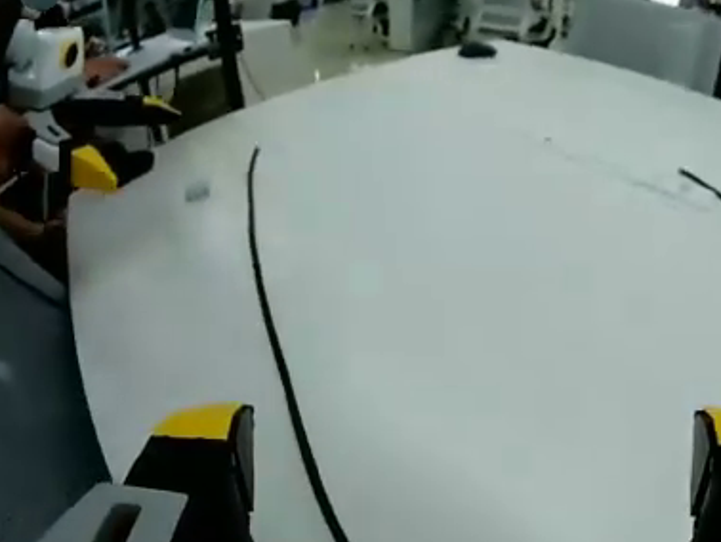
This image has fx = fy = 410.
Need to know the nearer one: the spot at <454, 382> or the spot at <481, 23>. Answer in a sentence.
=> In the depth comparison of the spot at <454, 382> and the spot at <481, 23>, the closer one is the spot at <454, 382>.
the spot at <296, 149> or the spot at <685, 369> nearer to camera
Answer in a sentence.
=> Checking the spot at <296, 149> against the spot at <685, 369>, the one with less depth is the spot at <685, 369>.
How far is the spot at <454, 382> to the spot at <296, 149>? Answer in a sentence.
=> The spot at <296, 149> lies at a distance from the spot at <454, 382> of about 41.0 cm.
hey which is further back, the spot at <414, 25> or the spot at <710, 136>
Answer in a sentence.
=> Of the pair the spot at <414, 25> and the spot at <710, 136>, the one farther out is the spot at <414, 25>.
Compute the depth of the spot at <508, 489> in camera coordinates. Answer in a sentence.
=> The camera is separated from the spot at <508, 489> by 19.0 cm.
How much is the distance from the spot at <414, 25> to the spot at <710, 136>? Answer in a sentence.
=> The distance of the spot at <414, 25> from the spot at <710, 136> is about 372.5 cm.
